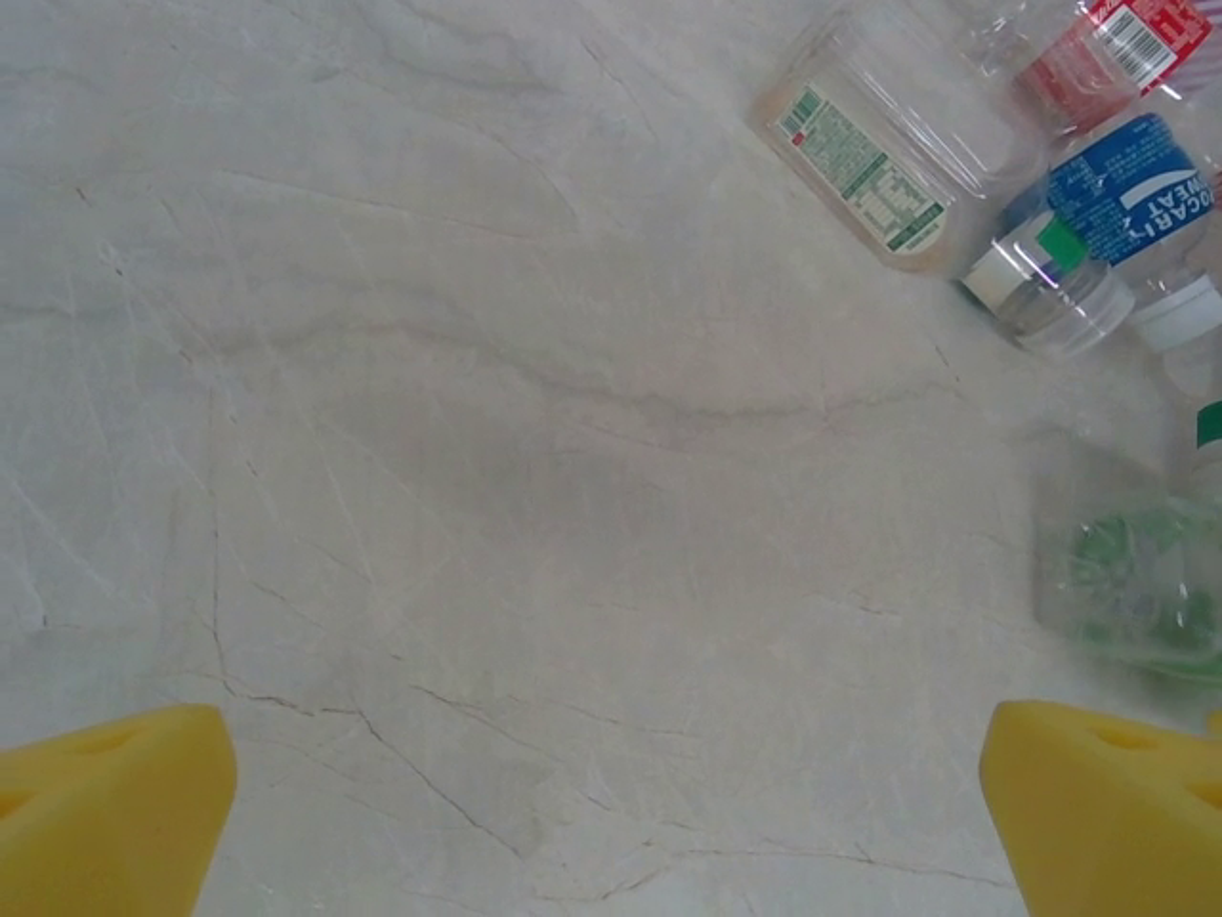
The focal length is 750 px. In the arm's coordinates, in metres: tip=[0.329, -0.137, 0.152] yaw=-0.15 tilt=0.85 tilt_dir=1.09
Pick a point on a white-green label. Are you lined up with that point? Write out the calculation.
White-green label: at (898, 211)
Going straight down, the gripper lands at: (442, 734)
Gap right in the picture: about 0.155 m
Gap up in the picture: about 0.185 m
Picture right, in the arm's axes = (cos(yaw), sin(yaw)) = (cos(-0.15), sin(-0.15)) = (0.989, -0.149)
Picture up, in the arm's axes = (-sin(yaw), cos(yaw)) = (0.149, 0.989)
Move = gap right * picture right + gap up * picture up = 0.155 * (0.989, -0.149) + 0.185 * (0.149, 0.989) = (0.181, 0.160) m
Goal = tip + move = (0.329, -0.137) + (0.181, 0.160) = (0.510, 0.023) m
Length of the move = sqrt(0.181^2 + 0.160^2) = 0.242 m
Lined up (within 0.02 m)? 0.242 >= 0.02, so no
